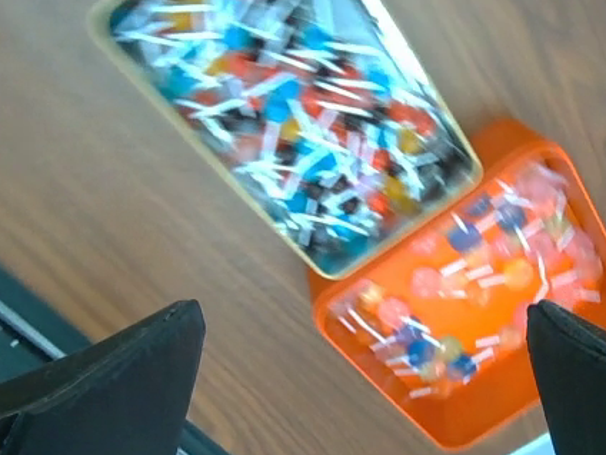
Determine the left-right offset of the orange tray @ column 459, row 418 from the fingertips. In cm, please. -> Maybe 7.5 centimetres right.
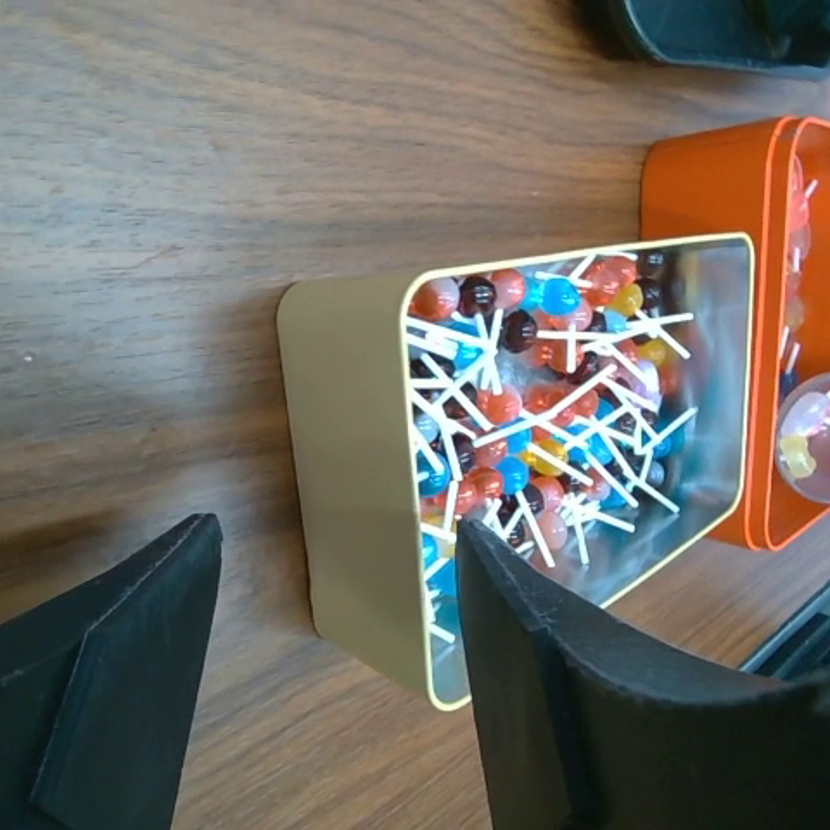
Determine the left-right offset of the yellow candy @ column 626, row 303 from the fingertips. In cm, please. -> Maybe 11.1 centimetres right.
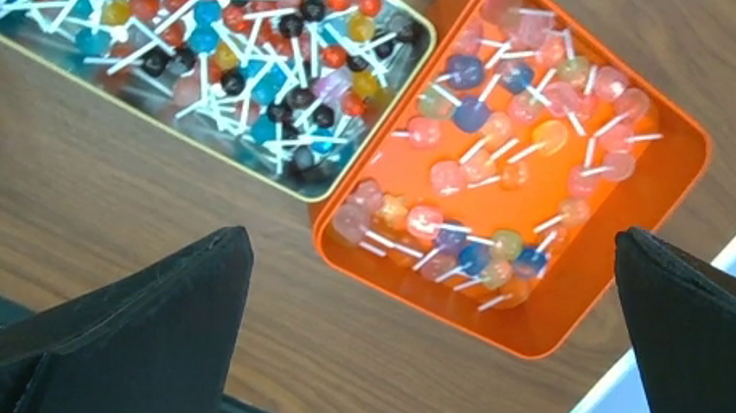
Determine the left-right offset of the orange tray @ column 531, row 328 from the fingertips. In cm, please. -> Maybe 6.6 centimetres right.
